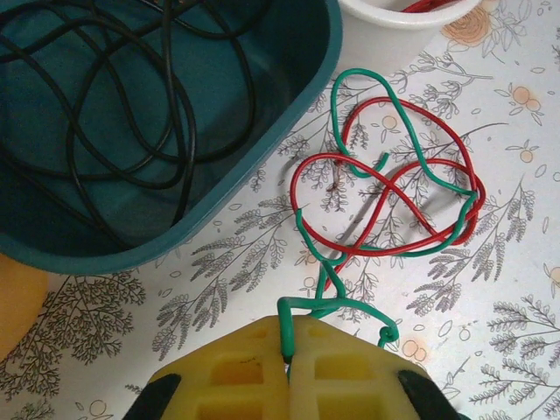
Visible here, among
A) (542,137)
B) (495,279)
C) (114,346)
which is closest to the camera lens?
(114,346)

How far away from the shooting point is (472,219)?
7.70 inches

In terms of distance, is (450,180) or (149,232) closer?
(149,232)

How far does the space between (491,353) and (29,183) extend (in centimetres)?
25.8

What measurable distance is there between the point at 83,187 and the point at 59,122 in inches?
1.59

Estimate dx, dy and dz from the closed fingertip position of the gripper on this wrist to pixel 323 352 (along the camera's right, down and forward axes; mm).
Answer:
(7, -4, -22)

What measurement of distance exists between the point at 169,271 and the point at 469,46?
23.6 centimetres

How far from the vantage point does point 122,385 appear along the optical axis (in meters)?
0.17

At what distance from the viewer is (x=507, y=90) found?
220 millimetres

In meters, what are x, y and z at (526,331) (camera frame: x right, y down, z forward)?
(0.135, 0.067, 0.188)

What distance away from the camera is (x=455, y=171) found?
20.5 cm

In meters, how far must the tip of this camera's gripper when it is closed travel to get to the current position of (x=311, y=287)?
0.09

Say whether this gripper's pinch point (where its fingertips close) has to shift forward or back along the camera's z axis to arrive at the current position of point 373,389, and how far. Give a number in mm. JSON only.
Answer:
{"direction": "back", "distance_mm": 35}

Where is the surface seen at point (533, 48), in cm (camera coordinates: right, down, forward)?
(17.0, -11.0, 22.9)

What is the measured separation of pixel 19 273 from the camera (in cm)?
14.8

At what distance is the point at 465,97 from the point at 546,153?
6.1cm

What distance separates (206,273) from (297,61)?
12.3 cm

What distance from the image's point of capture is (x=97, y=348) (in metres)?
0.17

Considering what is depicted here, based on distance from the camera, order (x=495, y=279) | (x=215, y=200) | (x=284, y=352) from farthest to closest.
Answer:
(x=495, y=279), (x=215, y=200), (x=284, y=352)

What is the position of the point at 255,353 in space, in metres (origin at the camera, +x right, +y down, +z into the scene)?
(-0.006, 0.030, 0.072)

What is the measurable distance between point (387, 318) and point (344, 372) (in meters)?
0.11

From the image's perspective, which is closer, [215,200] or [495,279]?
[215,200]

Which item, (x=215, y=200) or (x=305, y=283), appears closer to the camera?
(x=215, y=200)

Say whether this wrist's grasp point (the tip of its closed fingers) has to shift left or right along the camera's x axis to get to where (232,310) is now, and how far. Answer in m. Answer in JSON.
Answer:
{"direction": "left", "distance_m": 0.028}

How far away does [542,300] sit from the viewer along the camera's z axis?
19.2 cm

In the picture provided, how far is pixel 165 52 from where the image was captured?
0.13 m

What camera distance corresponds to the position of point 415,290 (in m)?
0.19
